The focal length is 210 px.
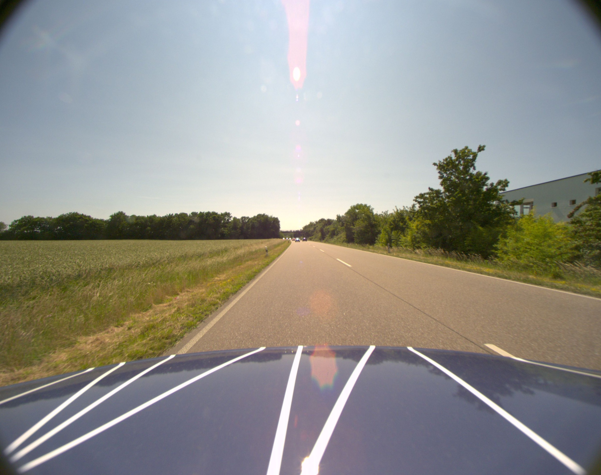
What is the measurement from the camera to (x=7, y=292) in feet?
18.8

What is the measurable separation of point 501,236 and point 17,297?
22.1 m

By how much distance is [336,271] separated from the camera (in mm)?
10124

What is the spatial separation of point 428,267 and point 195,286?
1084cm

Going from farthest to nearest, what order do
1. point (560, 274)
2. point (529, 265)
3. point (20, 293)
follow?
point (529, 265) > point (560, 274) > point (20, 293)

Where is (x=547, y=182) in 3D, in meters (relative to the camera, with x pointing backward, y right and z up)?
(-23.00, 26.63, 5.84)

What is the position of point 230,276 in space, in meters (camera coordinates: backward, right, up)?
(-9.94, -3.30, -1.85)

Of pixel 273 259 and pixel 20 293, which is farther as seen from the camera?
pixel 273 259

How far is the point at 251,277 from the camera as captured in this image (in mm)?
8729

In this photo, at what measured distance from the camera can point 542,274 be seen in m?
8.74

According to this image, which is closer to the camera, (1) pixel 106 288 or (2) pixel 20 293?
(2) pixel 20 293

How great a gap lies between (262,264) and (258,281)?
5.05 metres

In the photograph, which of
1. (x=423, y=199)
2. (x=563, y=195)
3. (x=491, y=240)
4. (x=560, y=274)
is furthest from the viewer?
(x=563, y=195)

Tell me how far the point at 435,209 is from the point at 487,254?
447 centimetres

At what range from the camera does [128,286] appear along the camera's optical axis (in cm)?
762

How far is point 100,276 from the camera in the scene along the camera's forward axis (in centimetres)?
837

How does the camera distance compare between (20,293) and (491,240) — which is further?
(491,240)

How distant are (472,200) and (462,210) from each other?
89 cm

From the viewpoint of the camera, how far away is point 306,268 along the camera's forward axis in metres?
11.2

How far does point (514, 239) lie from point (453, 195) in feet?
18.9

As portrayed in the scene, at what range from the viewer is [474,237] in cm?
1373

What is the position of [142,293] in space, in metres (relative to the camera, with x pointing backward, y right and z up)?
(-6.98, -5.19, -1.83)

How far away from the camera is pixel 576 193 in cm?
2051
